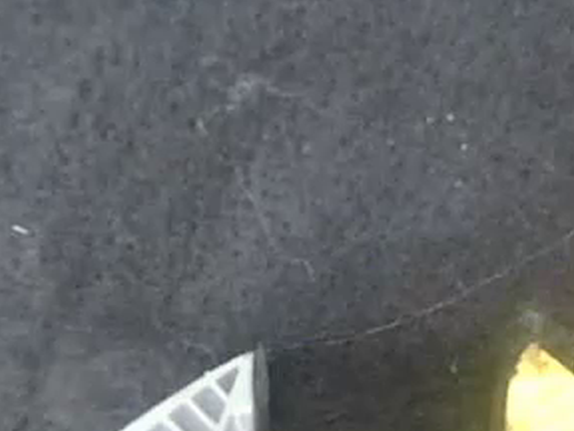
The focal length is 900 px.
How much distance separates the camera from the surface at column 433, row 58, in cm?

~10.6 centimetres

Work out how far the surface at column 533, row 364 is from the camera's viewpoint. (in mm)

~113 millimetres

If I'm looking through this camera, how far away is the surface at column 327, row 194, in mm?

~109 millimetres

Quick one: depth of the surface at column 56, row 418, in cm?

~11.4 centimetres

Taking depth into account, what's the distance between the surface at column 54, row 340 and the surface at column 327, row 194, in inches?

~1.5 inches

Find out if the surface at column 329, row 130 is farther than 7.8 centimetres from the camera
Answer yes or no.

yes

